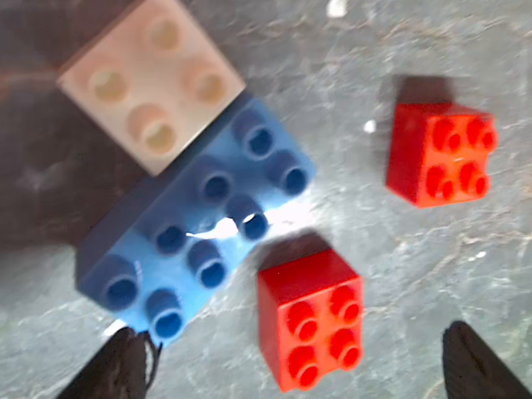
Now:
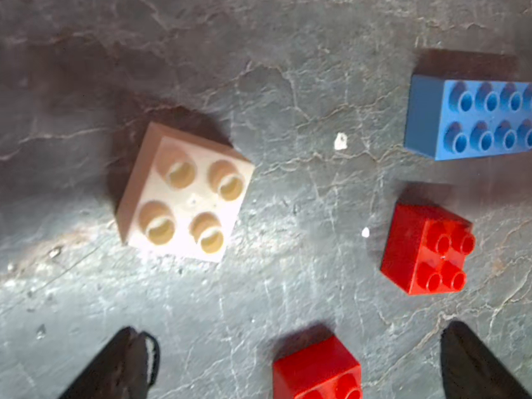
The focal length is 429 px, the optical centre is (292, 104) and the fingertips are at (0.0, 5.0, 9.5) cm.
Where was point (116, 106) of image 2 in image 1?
out of view
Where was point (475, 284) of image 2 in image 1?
[502, 204]
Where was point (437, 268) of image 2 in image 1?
[451, 172]
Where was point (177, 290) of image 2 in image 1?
[131, 171]
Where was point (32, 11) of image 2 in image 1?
out of view
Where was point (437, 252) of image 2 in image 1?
[448, 153]
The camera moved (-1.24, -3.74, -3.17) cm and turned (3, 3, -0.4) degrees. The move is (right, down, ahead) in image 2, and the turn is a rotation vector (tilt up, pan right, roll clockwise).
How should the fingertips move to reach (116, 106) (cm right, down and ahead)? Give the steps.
In image 1: out of view, so can't triangulate
Depth by eye ≈ 13.2 cm
Right of the camera = (x - centre x) · depth / focal length = (116 - 292) · 13.2 / 429 = -5.4 cm
Down from the camera = (y - centre y) · depth / focal length = (106 - 104) · 13.2 / 429 = 0.1 cm
Offset = (right, down, depth) - fingertips = (-5.4, 0.1, 13.2) - (0.0, 5.0, 9.5) = (-5.4, -4.9, 3.7) cm
Is that point where the fingertips would close? no
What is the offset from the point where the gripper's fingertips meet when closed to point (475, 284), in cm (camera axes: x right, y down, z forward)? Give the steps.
In image 1: (502, 204)
Lens distortion: small, but non-square pixels can throw off triangulation
Depth by eye ≈ 23.7 cm
Right of the camera ≈ 10.1 cm
Down from the camera ≈ 9.3 cm
Offset = (right, down, depth) - fingertips = (10.1, 9.3, 23.7) - (0.0, 5.0, 9.5) = (10.1, 4.3, 14.2) cm
Is that point where the fingertips would close? no
